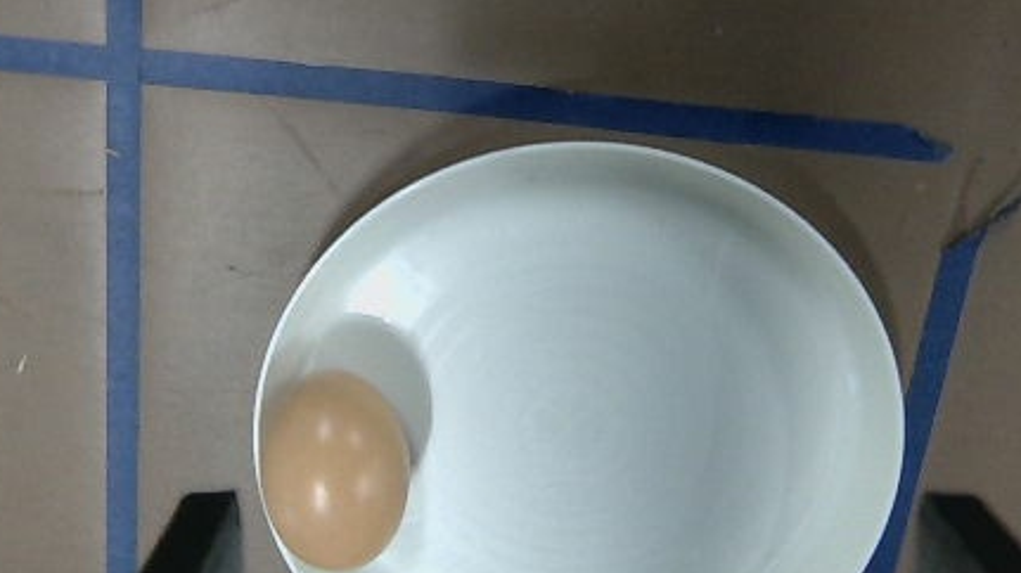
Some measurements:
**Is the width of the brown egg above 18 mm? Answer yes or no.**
yes

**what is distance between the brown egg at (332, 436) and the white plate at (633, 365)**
Close to 88 mm.

